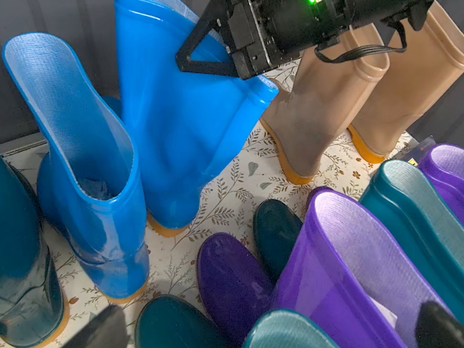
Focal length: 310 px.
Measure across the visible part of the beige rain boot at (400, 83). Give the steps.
Actual span: about 26.1 cm
Opposite edges: (352, 137), (455, 23)
Span in the image = sqrt((455 - 352)^2 + (137 - 23)^2) = 154 px
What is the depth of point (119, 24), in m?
0.276
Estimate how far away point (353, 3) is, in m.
0.209
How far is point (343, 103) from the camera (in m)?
0.391
